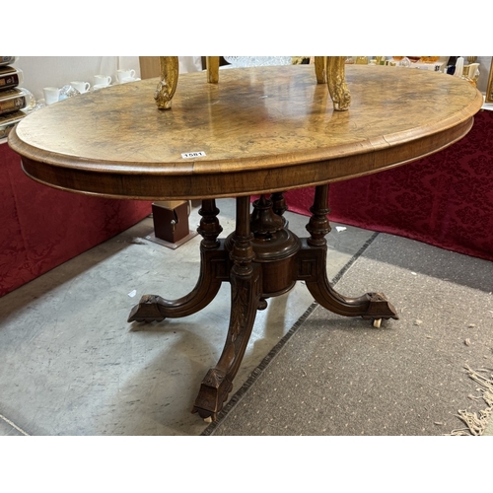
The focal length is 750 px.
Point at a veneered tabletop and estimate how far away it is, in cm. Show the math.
Location: (242, 132)
Endpoints: (13, 148), (478, 108)
Size in the image = √((478 − 13)² + (148 − 108)²) = 467 px
True size ≈ 103.3 cm
Depth = focal length × true size / size in the image = 750 × 103.3 / 467 = 165.9 cm
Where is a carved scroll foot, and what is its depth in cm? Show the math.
Location: (332, 296)
Endpoints: (300, 262), (397, 318)
Size in the image = √((397 − 300)² + (318 − 262)²) = 112 px
True size ≈ 33.5 cm
Depth = focal length × true size / size in the image = 750 × 33.5 / 112 = 224.3 cm
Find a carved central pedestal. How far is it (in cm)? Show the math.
Location: (256, 281)
Endpoints: (128, 320), (327, 224)
Size in the image = √((327 − 128)² + (320 − 224)²) = 221 px
True size ≈ 62.3 cm
Depth = focal length × true size / size in the image = 750 × 62.3 / 221 = 211.4 cm
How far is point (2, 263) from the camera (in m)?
2.466
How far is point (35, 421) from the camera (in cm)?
197.2
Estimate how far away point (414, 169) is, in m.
2.720
